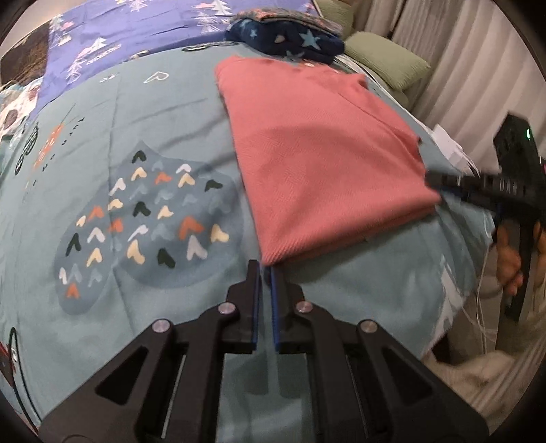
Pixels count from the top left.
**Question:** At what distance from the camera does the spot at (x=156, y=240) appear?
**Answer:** In this image, the depth of the spot at (x=156, y=240) is roughly 0.121 m.

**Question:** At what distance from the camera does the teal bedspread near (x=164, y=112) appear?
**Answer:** In this image, the depth of the teal bedspread near (x=164, y=112) is roughly 0.198 m.

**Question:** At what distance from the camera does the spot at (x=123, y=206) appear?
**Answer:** In this image, the depth of the spot at (x=123, y=206) is roughly 0.134 m.

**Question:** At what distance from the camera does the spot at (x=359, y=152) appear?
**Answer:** In this image, the depth of the spot at (x=359, y=152) is roughly 0.156 m.

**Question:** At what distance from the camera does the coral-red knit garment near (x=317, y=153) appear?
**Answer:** In this image, the depth of the coral-red knit garment near (x=317, y=153) is roughly 0.143 m.

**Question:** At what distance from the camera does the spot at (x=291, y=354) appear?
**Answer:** In this image, the depth of the spot at (x=291, y=354) is roughly 0.099 m.

